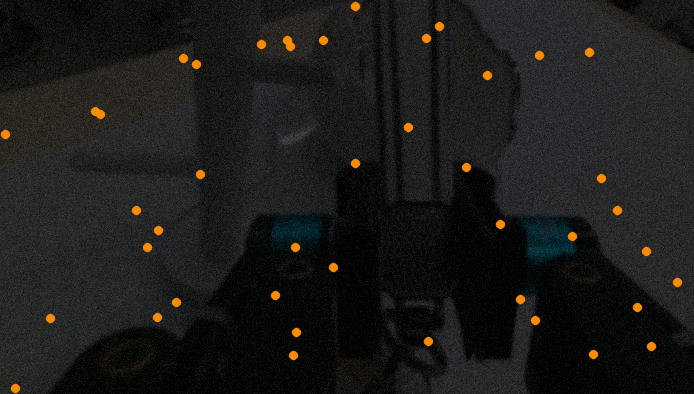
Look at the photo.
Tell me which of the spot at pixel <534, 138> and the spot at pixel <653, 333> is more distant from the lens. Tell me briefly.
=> The spot at pixel <534, 138>.
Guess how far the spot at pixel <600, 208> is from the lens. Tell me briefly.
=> Around 35.1 centimeters.
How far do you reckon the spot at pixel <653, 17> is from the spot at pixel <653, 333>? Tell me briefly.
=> roughly 233.9 centimeters
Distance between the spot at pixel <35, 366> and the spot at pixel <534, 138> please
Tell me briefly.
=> That's roughly 37.6 centimeters.
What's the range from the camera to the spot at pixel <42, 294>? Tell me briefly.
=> Approximately 21.7 centimeters.
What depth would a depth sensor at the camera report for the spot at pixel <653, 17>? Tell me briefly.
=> The camera is 183.0 centimeters from the spot at pixel <653, 17>.
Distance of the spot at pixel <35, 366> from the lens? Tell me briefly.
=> The spot at pixel <35, 366> sits about 20.0 centimeters away.
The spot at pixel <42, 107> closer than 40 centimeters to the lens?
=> yes
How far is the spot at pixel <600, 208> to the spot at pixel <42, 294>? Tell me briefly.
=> 37.5 centimeters or so.
